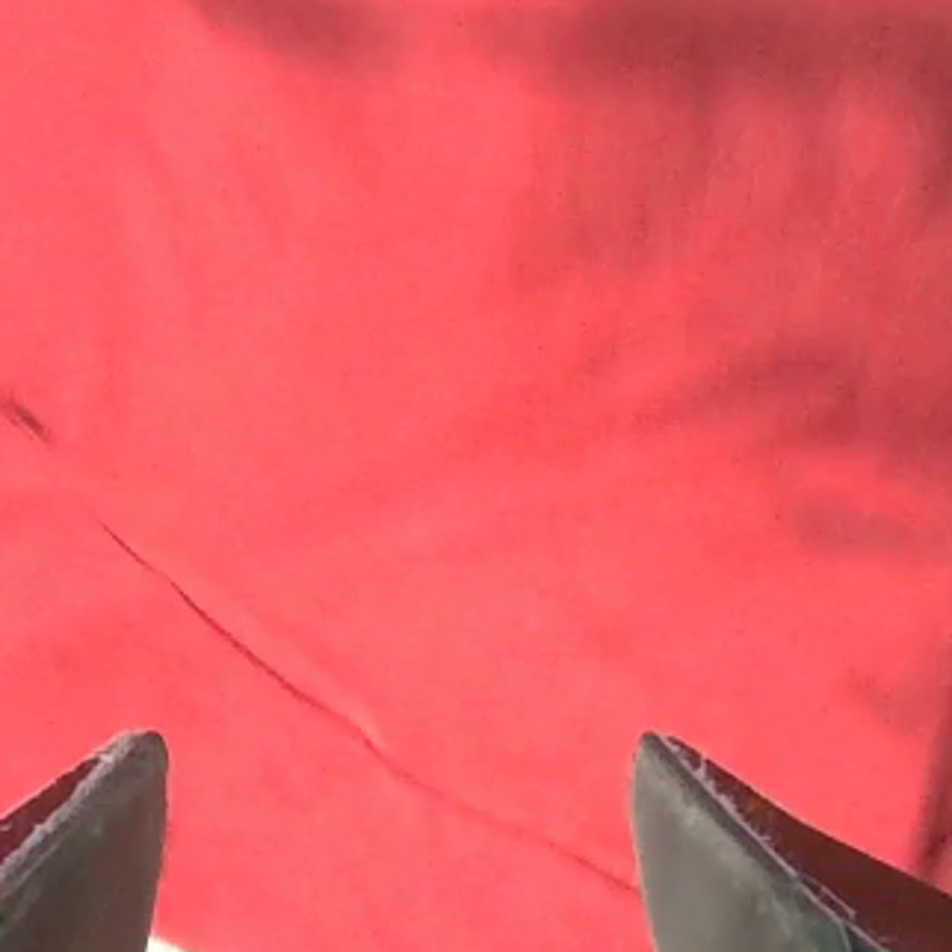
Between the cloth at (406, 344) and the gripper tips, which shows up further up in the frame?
The cloth at (406, 344).
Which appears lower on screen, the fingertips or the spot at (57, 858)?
The spot at (57, 858).
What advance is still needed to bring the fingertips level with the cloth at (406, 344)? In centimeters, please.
11.0 cm.
